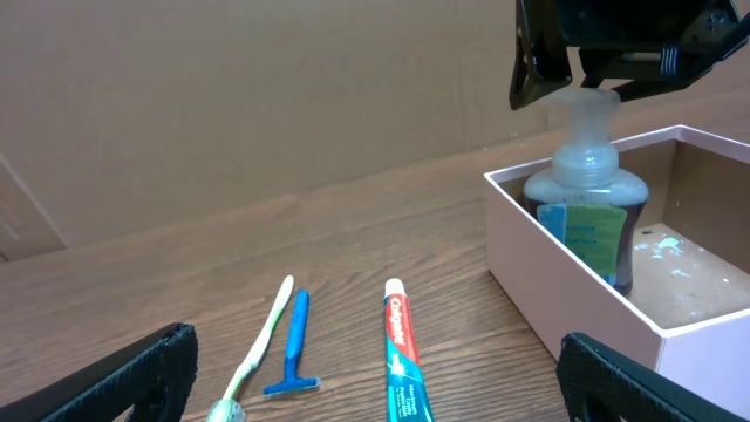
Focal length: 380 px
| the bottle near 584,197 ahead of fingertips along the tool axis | 7 inches. |
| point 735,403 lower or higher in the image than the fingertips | Lower. |
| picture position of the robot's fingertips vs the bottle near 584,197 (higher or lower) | Lower. |
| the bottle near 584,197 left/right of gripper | Right. |
